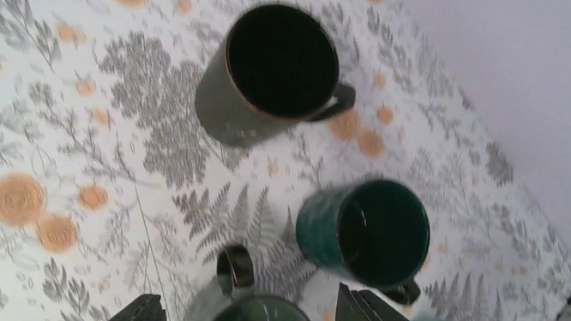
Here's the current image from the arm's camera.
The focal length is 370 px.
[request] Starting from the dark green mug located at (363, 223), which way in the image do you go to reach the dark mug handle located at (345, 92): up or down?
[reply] up
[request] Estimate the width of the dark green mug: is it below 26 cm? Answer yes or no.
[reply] yes
